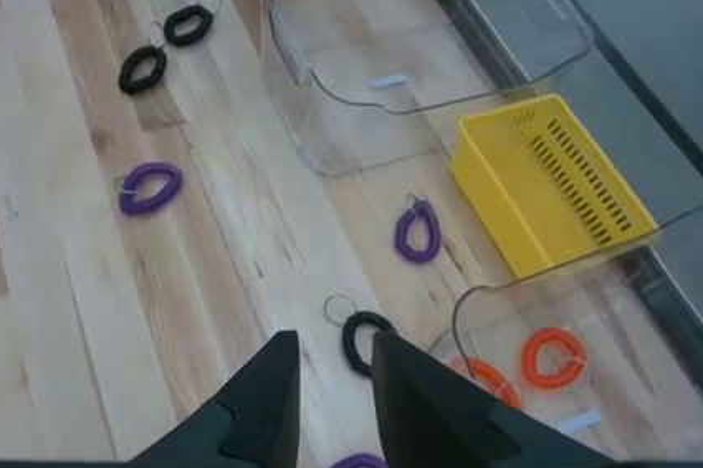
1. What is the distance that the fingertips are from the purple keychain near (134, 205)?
35.2 centimeters
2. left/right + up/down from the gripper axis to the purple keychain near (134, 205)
left by 13.2 centimeters and down by 5.7 centimeters
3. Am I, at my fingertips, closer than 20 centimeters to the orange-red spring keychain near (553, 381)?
no
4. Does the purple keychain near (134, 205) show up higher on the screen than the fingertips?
yes
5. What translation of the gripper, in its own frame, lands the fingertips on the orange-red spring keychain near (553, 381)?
right by 19.4 centimeters, down by 17.7 centimeters and forward by 25.5 centimeters
